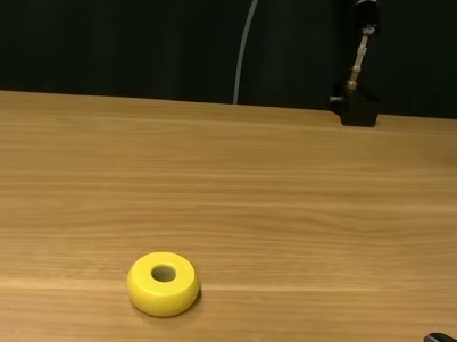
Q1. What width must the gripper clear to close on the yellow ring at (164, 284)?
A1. 4.7 centimeters

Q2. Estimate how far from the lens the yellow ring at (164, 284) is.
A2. 28.8 centimeters

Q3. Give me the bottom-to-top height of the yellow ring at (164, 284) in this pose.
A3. 2.0 centimeters

